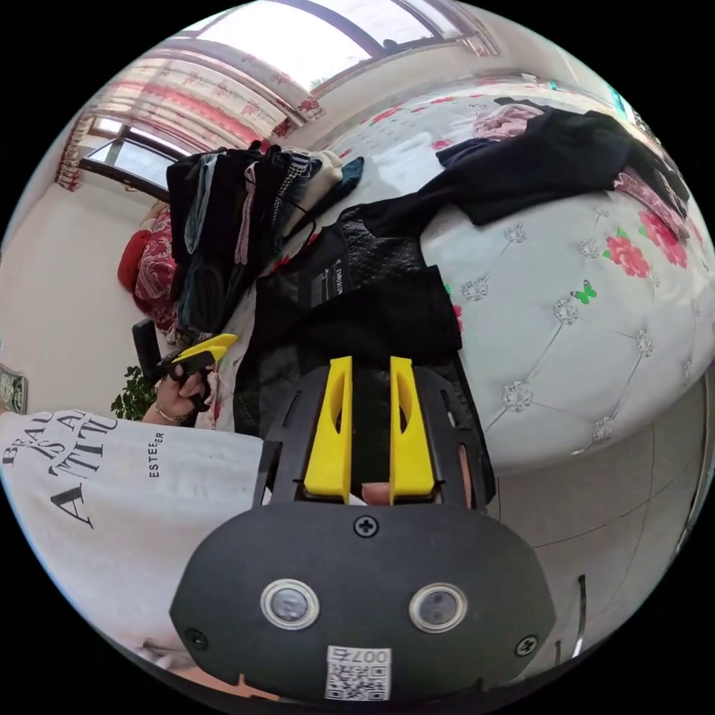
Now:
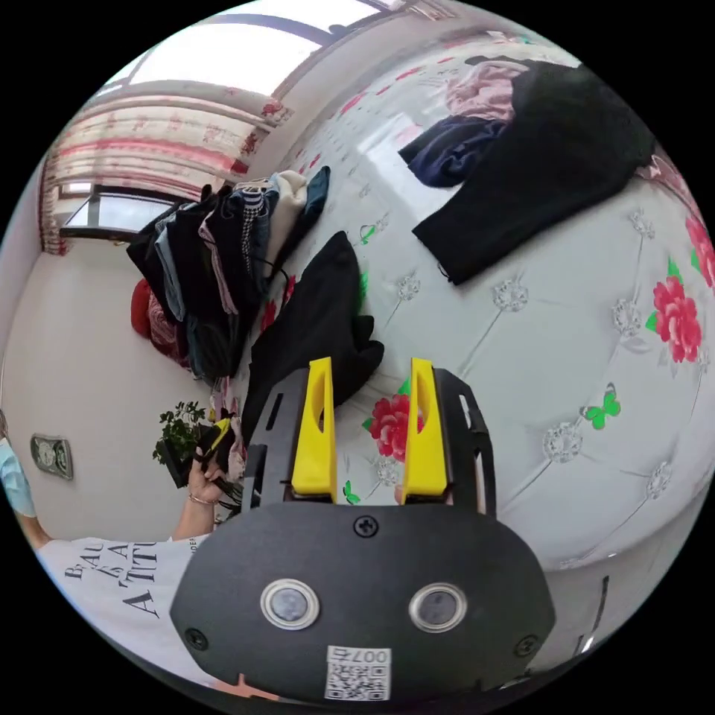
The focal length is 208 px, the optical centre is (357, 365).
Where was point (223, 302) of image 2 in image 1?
[237, 249]
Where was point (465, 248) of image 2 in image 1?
[484, 209]
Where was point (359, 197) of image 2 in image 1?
[395, 180]
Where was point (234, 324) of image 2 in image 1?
[235, 277]
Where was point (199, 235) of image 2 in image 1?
[244, 174]
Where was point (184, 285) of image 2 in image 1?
[209, 217]
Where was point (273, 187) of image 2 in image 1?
[317, 157]
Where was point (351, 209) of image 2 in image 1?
[387, 187]
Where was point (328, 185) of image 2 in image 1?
[363, 170]
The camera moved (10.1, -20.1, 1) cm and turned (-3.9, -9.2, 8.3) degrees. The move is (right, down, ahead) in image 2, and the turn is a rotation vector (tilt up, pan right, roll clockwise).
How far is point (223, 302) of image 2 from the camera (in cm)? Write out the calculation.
Same point in image 1: (237, 249)
Lens distortion: too large to triangulate
Depth by eye: about 70.6 cm
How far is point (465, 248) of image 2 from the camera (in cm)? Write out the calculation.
Same point in image 1: (484, 209)
Lens distortion: too large to triangulate
Depth by eye: about 21.6 cm
